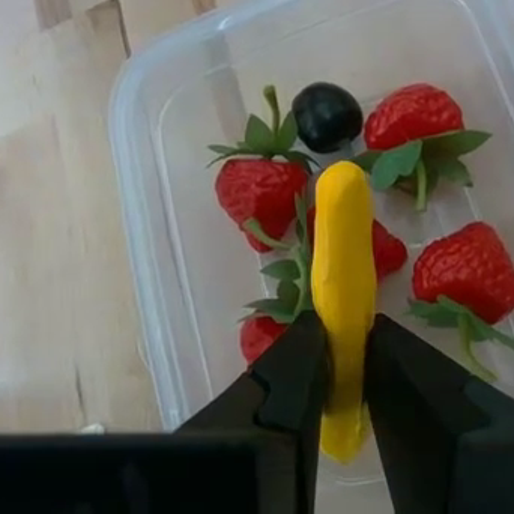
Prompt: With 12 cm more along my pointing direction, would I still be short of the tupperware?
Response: Yes

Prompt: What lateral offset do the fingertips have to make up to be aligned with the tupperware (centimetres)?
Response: 2.6 to the right

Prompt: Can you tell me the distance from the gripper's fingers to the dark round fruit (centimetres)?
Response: 11.5

